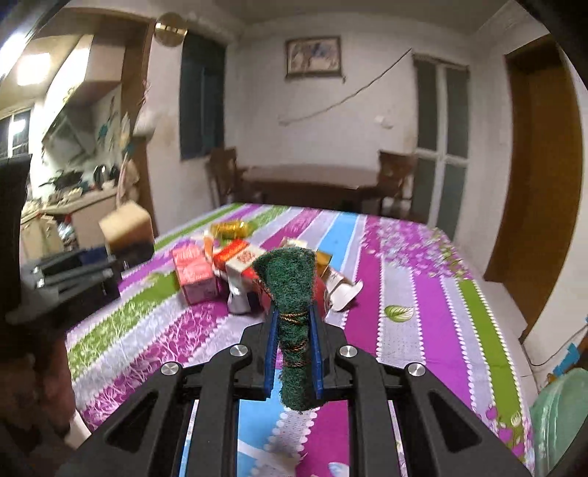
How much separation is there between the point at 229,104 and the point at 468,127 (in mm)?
2618

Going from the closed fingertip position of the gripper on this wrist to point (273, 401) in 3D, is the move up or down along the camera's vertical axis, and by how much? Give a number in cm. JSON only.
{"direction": "down", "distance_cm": 10.0}

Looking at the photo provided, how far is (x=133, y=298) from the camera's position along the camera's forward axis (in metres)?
0.293

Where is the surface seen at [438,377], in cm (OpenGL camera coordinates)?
(15.1, -13.3, -17.2)

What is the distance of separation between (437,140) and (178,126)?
2418 millimetres

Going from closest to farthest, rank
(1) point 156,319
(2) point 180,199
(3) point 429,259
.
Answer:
1. (1) point 156,319
2. (3) point 429,259
3. (2) point 180,199

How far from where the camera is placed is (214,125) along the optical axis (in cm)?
199.9

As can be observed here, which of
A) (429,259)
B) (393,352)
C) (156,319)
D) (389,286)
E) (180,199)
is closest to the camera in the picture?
(393,352)

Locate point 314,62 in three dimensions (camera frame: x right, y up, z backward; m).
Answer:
(0.213, 1.914, -1.704)

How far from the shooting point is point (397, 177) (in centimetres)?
194.8

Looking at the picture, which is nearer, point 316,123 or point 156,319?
point 156,319

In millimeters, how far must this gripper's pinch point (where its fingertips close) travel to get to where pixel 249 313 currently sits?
169

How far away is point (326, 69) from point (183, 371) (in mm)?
2516

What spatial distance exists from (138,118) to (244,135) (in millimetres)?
1424

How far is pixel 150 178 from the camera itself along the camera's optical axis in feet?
4.189

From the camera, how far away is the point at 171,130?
1347 millimetres

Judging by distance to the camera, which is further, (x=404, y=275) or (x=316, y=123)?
(x=316, y=123)

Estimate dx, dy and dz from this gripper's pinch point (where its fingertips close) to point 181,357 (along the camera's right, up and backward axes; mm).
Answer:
(-125, -82, -77)

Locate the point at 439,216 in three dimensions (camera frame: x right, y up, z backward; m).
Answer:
(1.596, 0.370, -2.089)

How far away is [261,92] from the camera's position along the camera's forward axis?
201.1 cm

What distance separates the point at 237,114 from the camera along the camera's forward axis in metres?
2.145

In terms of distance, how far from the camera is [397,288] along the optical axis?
1.068 feet

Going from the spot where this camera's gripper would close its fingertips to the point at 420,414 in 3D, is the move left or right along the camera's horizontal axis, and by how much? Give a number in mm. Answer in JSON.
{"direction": "right", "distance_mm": 35}

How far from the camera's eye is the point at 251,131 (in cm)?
224.2

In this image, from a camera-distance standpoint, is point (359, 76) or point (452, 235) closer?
point (359, 76)

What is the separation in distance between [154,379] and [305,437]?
0.480 feet

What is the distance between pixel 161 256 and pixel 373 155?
83.69 inches
